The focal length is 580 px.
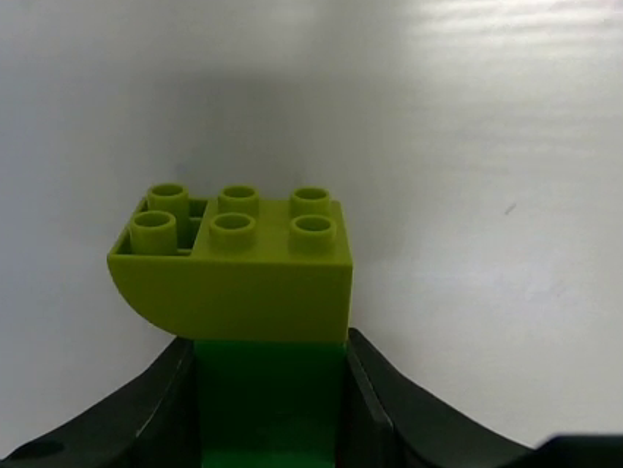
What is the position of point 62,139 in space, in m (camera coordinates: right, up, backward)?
(-0.070, 0.026, -0.158)

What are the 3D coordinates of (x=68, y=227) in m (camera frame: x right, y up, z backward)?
(-0.073, 0.002, -0.168)

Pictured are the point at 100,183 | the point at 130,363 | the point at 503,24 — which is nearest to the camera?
the point at 503,24

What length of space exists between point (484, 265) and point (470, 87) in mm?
51

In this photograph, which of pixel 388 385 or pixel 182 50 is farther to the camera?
pixel 182 50

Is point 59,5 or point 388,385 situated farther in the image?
point 59,5

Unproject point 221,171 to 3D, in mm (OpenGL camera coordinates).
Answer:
(-25, 17, -159)

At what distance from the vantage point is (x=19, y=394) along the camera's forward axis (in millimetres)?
195

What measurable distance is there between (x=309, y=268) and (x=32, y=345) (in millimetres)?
125

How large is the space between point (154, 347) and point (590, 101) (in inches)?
5.67

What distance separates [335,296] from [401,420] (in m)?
0.03

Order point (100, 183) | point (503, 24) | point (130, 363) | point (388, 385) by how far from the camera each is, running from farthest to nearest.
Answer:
1. point (130, 363)
2. point (100, 183)
3. point (503, 24)
4. point (388, 385)

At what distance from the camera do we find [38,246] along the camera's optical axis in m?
0.17

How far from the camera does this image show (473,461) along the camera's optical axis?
65mm

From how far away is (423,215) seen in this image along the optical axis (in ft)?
0.53

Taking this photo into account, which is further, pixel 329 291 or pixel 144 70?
pixel 144 70

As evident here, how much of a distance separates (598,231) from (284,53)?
0.10m

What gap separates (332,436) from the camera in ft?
0.42

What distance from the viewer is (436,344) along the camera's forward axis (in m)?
0.18

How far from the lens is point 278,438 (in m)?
0.13

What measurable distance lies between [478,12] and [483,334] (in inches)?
3.59

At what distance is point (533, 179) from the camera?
156 millimetres

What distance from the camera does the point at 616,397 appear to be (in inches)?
7.19
